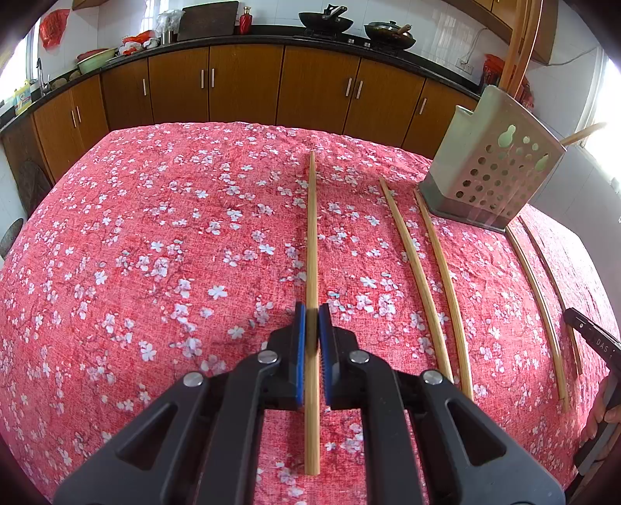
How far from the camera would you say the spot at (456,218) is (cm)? 21.7 cm.
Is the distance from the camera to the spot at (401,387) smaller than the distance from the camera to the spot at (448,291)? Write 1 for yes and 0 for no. 1
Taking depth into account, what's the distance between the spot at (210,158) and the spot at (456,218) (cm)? 26.4 cm.
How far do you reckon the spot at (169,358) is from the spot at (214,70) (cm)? 131.7 cm.
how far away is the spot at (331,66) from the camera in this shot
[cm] 91.4 cm.
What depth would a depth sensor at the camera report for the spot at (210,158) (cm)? 21.5 cm.
